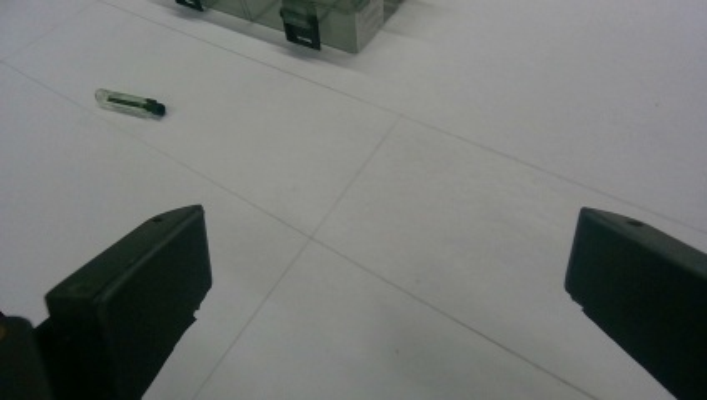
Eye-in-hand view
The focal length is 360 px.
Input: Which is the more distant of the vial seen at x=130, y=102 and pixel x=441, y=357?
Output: That's the vial seen at x=130, y=102.
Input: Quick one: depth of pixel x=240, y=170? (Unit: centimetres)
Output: 20.9 cm.
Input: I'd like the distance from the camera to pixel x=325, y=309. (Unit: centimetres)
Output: 16.5 cm, roughly.
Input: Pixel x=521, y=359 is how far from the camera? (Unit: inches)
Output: About 5.8 in.
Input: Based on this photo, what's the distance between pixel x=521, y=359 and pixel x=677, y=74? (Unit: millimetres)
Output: Straight line: 202 mm.
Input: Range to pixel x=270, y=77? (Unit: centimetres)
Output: The camera is 24.7 cm from pixel x=270, y=77.
